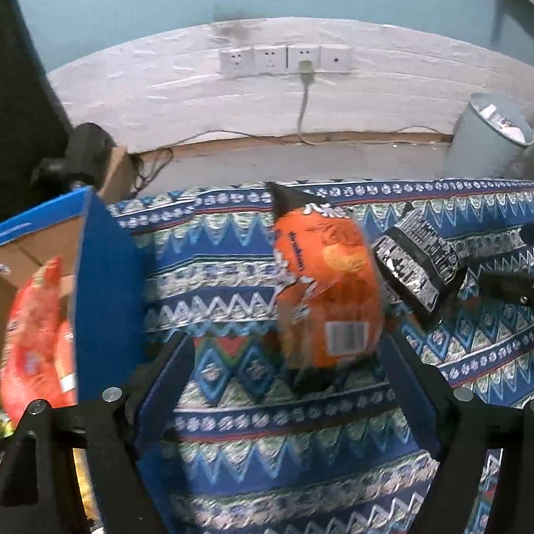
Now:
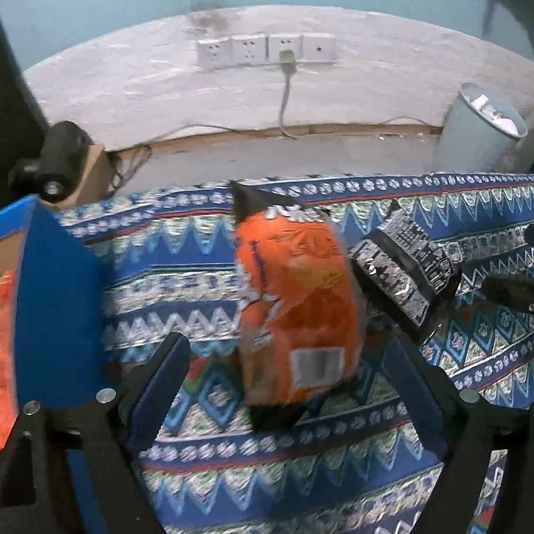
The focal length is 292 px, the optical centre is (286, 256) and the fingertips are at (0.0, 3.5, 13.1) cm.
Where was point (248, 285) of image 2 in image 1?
[285, 271]
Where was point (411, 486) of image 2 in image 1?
[424, 459]
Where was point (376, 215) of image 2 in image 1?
[392, 216]
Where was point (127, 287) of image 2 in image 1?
[170, 274]
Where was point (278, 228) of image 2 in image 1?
[313, 222]
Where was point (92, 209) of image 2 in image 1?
[132, 204]
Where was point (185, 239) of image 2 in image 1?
[224, 233]
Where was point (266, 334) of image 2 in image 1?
[305, 308]
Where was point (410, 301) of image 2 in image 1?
[422, 289]
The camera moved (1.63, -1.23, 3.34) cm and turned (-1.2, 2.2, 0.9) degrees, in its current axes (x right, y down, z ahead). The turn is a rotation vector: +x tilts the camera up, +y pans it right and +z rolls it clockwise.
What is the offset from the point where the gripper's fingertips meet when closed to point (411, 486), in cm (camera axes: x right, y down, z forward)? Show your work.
In image 1: (424, 459)
Lens distortion: too large to triangulate
Depth by eye ≈ 16.4 cm
Right of the camera ≈ 10.0 cm
Down from the camera ≈ 18.6 cm
Offset = (right, down, depth) - fingertips = (10.0, 18.6, 16.4) - (0.0, 3.5, 13.1) = (10.0, 15.1, 3.3) cm
Between the fingers? no
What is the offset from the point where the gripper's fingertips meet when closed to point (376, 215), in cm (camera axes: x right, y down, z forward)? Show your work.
In image 1: (392, 216)
Lens distortion: small
Corrected for the turn = (392, 216) rotated by (1.2, -2.2, -0.9) degrees = (379, 209)
Shift in y = 209 - 215 = -6 px, too small to triangulate
Depth by eye ≈ 26.6 cm
Right of the camera ≈ 8.5 cm
Down from the camera ≈ -3.9 cm
Offset = (right, down, depth) - fingertips = (8.5, -3.9, 26.6) - (0.0, 3.5, 13.1) = (8.5, -7.4, 13.5) cm
Between the fingers? no
